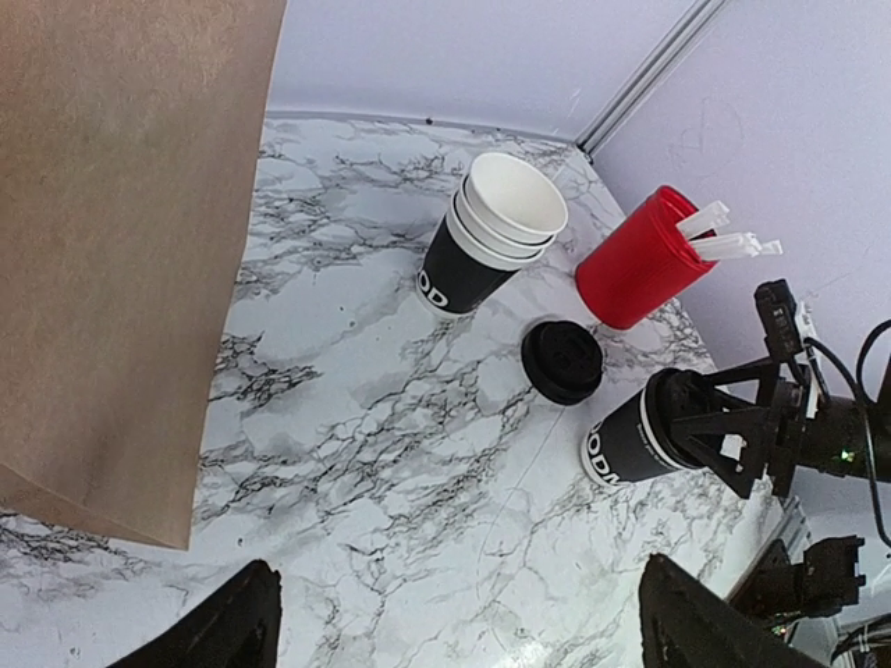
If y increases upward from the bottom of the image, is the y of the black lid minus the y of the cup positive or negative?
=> Negative.
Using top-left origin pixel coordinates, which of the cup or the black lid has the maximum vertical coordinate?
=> The black lid.
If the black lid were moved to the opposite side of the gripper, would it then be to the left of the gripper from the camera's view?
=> Yes.
